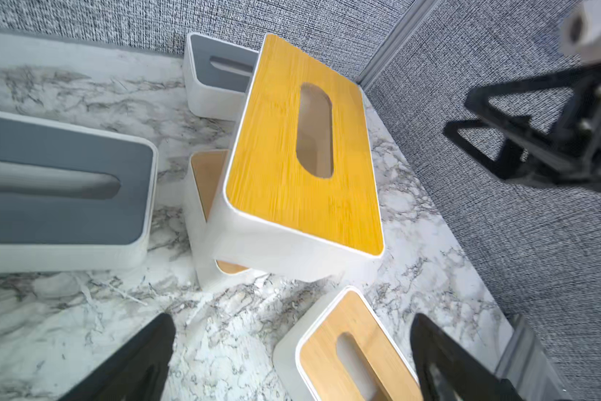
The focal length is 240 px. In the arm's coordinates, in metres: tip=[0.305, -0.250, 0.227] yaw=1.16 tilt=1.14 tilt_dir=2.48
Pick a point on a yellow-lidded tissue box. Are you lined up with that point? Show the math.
Yellow-lidded tissue box: at (281, 154)
Where the gripper would land if it went straight down: (189, 353)
Gap right in the image: about 0.008 m
Gap up in the image: about 0.106 m
Image right, in the arm's axes = (cos(yaw), sin(yaw)) = (cos(1.16), sin(1.16)) = (0.399, 0.917)
Image up, in the arm's axes = (-sin(yaw), cos(yaw)) = (-0.917, 0.399)
Move = gap right * image right + gap up * image up = 0.008 * (0.399, 0.917) + 0.106 * (-0.917, 0.399) = (-0.094, 0.050) m
Goal = tip + move = (0.305, -0.250) + (-0.094, 0.050) = (0.211, -0.200) m
Length of the move = sqrt((-0.094)^2 + 0.050^2) = 0.106 m
Lined up (within 0.02 m)? 0.106 >= 0.02, so no
